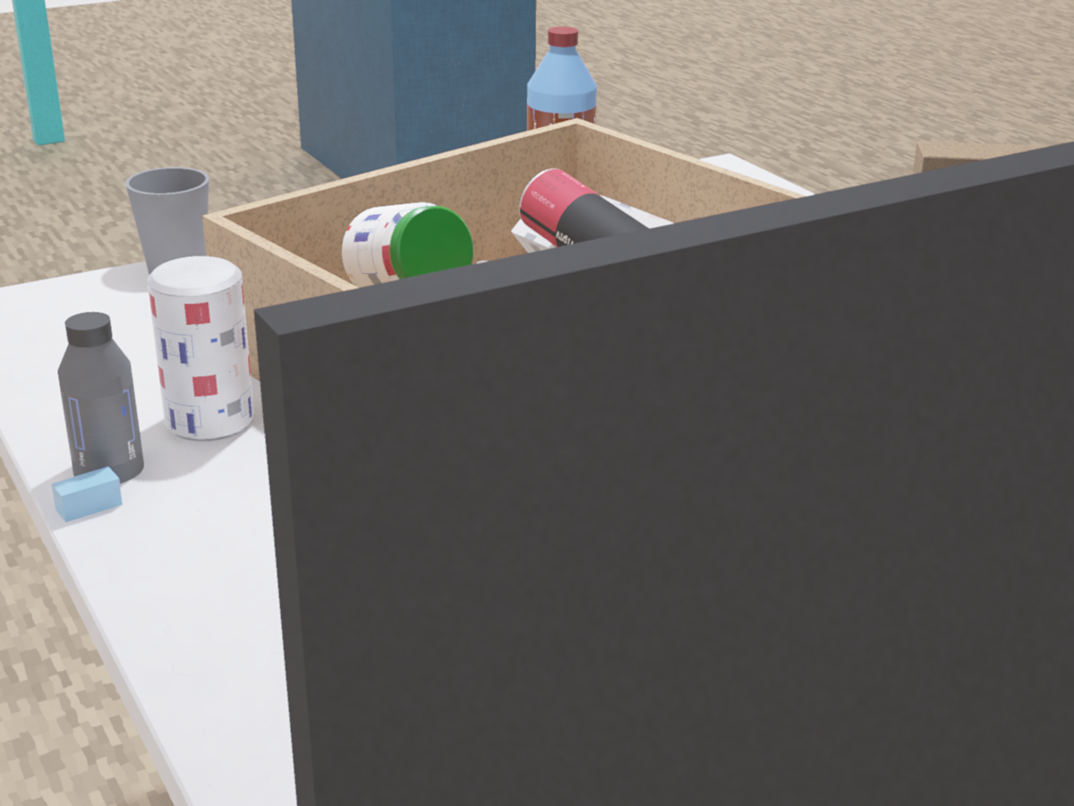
Judging from the image, how far is the bottle at (98, 399) from the can at (201, 347) in inches? Tell me briefly.
=> It comes to 3 inches.
Which object, the bottle at (98, 399) or the cup at (169, 213), has more distance to the camera? Tell me briefly.
=> The cup is deeper.
How much distance separates the camera from the can at (201, 347) in inches? Tell me briefly.
=> 42 inches, roughly.
If I'm looking through this camera, how far away is pixel (673, 22) in inches? Tell me briefly.
=> 200 inches, roughly.
I'd like to know which is nearer the camera: pixel (228, 295) or pixel (15, 516). Tell me briefly.
=> Pixel (228, 295) sits closer.
Tell me how far into the scene the jar at (404, 243) sits, measured from the camera. I need it in inches. Tell me briefly.
=> Its depth is about 44 inches.
Could you estimate how far pixel (315, 187) is from the camera in inches? Tell me briefly.
=> 48 inches.
Measure the straight-line distance from the jar at (404, 243) to the cup at (169, 213). I need it in inches. Tell me briefly.
=> 12 inches
